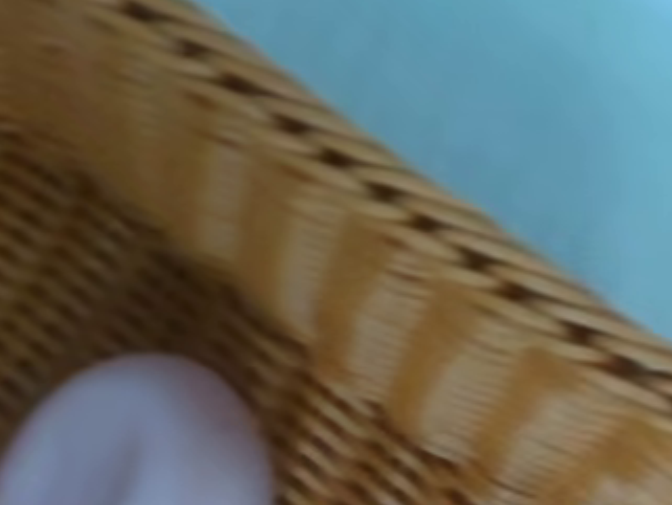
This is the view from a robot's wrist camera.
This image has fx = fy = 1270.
What is the depth value of the basket at x=279, y=179? 9.7 inches
Estimate depth: the spot at x=59, y=296. 12.5 inches
Tell me the distance between the camera and the spot at x=42, y=256. 12.5 inches
Tell me the distance between the camera and the spot at x=197, y=489. 11.0 inches
Camera-to-spot at x=231, y=22 range? 12.9 inches
